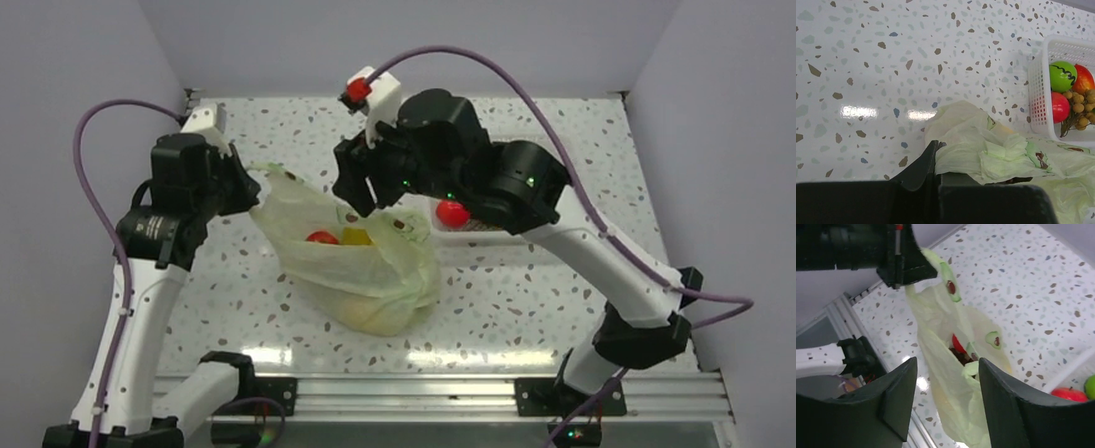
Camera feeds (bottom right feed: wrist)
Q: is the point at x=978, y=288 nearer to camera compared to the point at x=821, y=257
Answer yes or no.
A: No.
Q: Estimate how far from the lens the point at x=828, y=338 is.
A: The estimated depth of the point at x=828, y=338 from the camera is 625 millimetres.
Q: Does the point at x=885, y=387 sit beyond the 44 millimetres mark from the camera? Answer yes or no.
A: Yes.
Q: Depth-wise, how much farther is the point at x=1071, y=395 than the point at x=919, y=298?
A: From the camera, the point at x=1071, y=395 is more distant than the point at x=919, y=298 by 95 millimetres.
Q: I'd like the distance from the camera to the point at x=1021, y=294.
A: Along the camera's viewing axis, the point at x=1021, y=294 is 577 millimetres out.
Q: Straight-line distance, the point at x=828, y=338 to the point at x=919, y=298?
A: Measured point to point, the point at x=828, y=338 and the point at x=919, y=298 are 482 millimetres apart.
